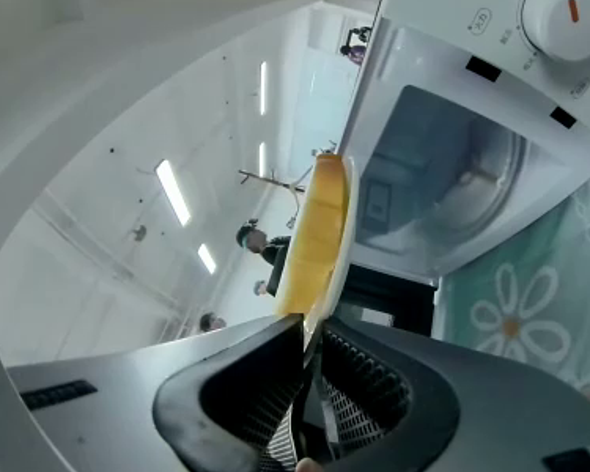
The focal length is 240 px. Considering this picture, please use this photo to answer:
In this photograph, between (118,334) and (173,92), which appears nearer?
(173,92)

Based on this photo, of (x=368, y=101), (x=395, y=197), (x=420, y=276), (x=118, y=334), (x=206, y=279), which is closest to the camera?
(x=368, y=101)

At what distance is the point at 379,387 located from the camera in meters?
0.07

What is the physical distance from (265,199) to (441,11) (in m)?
6.09

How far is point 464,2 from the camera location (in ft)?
0.19

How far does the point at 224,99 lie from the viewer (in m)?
4.13

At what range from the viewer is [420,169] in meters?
0.47

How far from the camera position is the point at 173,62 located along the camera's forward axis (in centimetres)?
118.8

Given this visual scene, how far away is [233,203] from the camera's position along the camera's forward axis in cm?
589.5

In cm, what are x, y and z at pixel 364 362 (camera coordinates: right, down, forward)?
(2.3, 4.5, 7.9)

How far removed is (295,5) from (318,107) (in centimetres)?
244.6

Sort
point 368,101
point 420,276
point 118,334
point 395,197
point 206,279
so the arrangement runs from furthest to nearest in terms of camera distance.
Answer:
point 206,279 > point 118,334 > point 395,197 > point 420,276 > point 368,101

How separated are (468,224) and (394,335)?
0.27m

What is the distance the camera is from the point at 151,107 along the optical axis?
106.81 inches

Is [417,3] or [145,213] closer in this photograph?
[417,3]

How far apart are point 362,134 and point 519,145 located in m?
0.20

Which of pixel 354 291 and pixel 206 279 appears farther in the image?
pixel 206 279

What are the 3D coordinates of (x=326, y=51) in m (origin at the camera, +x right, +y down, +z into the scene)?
(0.569, -3.649, 3.823)

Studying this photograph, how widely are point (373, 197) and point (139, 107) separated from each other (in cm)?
338.2

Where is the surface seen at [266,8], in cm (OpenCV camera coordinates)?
(-35.7, -233.9, 181.4)

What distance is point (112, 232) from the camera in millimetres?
2923

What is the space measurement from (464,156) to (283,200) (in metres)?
5.75

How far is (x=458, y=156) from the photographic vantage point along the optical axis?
0.32 meters
